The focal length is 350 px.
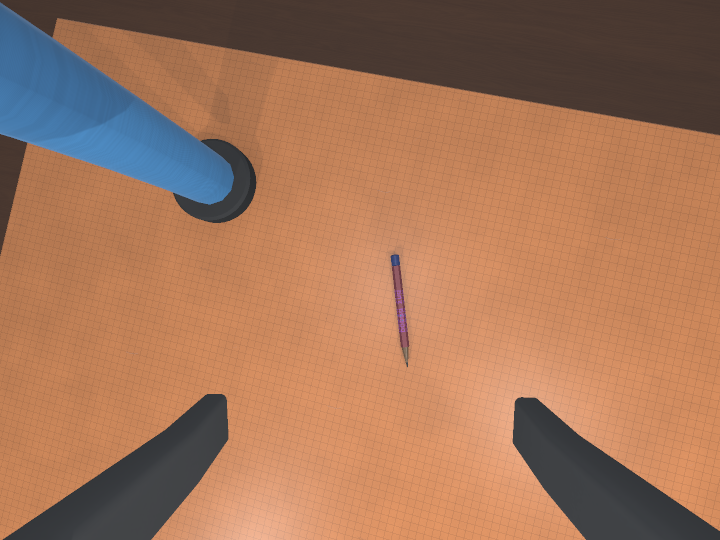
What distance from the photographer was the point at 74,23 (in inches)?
16.58

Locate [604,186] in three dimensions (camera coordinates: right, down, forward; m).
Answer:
(0.253, -0.086, 0.363)

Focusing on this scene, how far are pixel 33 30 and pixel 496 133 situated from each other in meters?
0.37

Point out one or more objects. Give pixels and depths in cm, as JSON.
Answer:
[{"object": "pencil", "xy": [400, 306], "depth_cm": 37.0}]

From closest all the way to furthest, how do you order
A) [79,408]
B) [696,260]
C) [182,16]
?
[696,260], [79,408], [182,16]

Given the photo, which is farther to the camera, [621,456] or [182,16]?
[182,16]

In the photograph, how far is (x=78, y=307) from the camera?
410mm

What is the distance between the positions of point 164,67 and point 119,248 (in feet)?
0.71

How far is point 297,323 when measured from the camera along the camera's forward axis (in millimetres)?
387

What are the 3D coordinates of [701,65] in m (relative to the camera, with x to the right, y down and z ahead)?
(1.043, -0.625, 1.072)

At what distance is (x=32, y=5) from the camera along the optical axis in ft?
4.18

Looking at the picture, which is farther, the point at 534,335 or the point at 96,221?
the point at 96,221

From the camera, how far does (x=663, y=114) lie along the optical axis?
1.08 m

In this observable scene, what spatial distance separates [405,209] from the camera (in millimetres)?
380

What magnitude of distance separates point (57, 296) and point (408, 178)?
430 millimetres

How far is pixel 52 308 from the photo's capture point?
41.3cm

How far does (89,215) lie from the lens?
412 mm

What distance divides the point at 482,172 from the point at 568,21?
1.13 m
